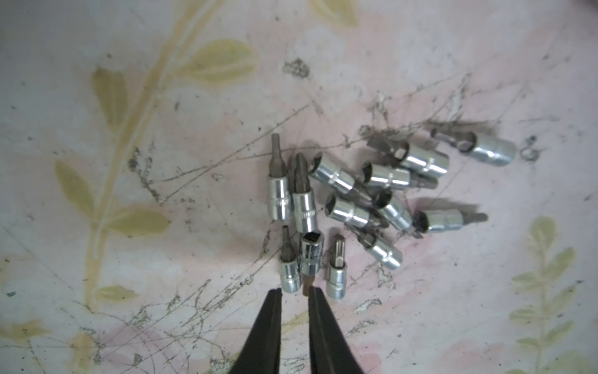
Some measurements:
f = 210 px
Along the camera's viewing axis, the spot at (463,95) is 8.5 centimeters out.
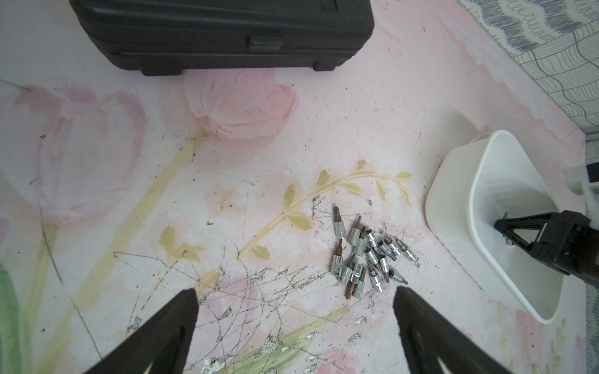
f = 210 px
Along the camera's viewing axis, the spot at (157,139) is 17.8 centimeters out.
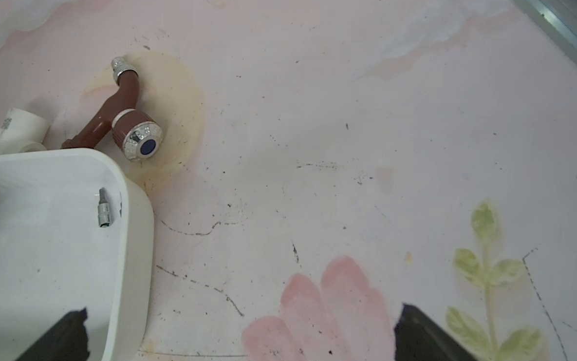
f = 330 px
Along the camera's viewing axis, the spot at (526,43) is 28.2 centimeters out.
